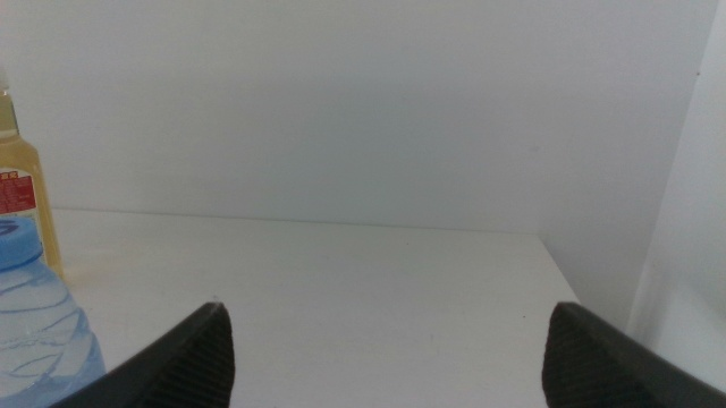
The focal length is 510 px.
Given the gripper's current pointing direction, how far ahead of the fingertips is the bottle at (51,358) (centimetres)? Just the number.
9.4

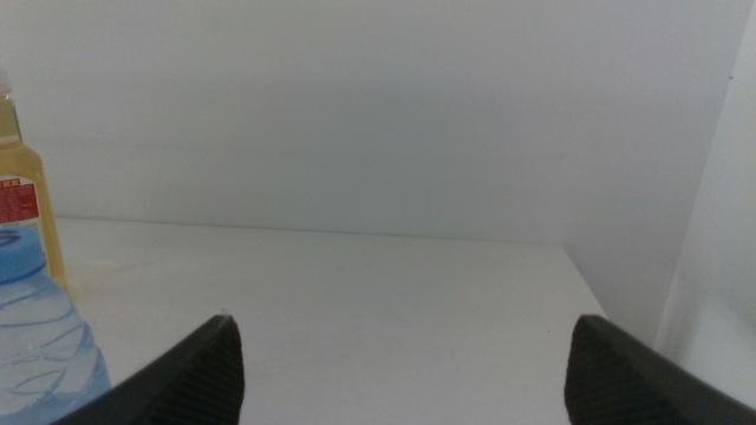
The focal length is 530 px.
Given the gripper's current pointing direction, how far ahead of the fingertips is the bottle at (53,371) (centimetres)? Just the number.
9.4

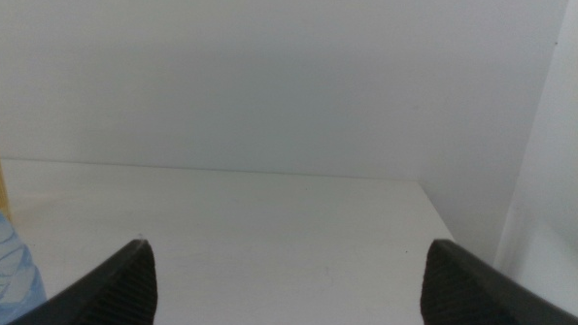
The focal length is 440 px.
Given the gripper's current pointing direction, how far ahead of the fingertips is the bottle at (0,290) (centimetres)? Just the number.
9.3

